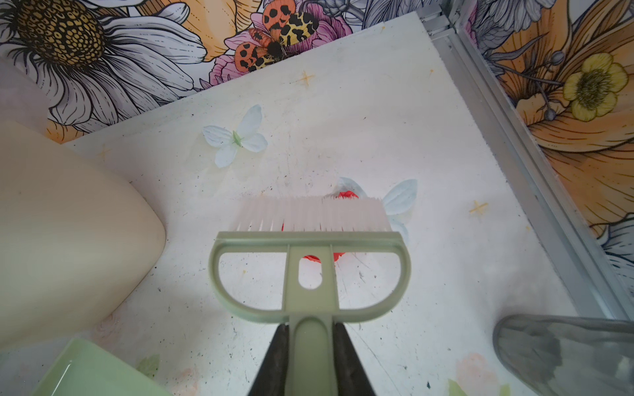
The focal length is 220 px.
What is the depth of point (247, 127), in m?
0.36
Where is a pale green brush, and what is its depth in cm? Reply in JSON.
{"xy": [322, 227], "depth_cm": 11.4}
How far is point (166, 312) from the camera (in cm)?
30.1
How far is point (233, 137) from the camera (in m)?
0.36
